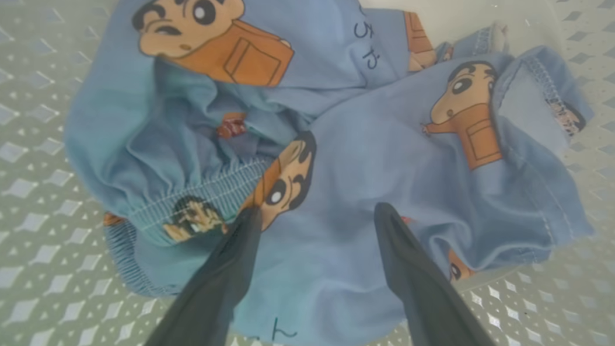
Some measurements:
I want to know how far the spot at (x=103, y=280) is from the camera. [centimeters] 13.2 centimeters
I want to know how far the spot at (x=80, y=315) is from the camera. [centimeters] 11.9 centimeters
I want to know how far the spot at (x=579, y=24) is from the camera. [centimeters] 11.5 centimeters
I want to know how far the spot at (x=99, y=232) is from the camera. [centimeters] 13.4 centimeters
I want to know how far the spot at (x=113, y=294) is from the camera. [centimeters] 13.4 centimeters
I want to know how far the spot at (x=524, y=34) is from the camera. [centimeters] 13.4 centimeters
